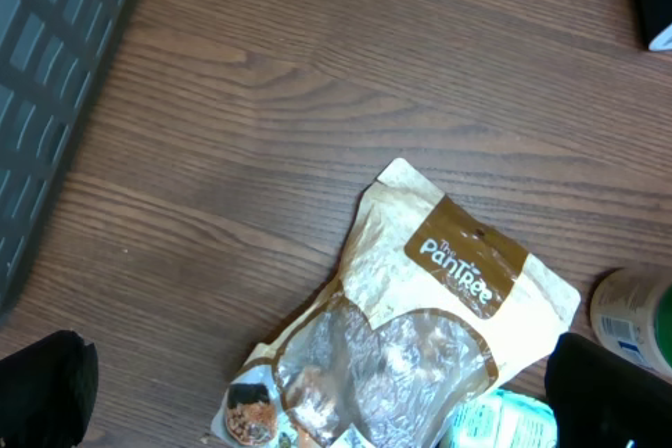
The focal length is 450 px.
What distance along the pointing axis separates the jaws from the snack pouch seen at [441, 309]? Answer: It's 15.3cm.
I'm aiming for the snack pouch seen at [441, 309]: left or right from here? Answer: Looks like right.
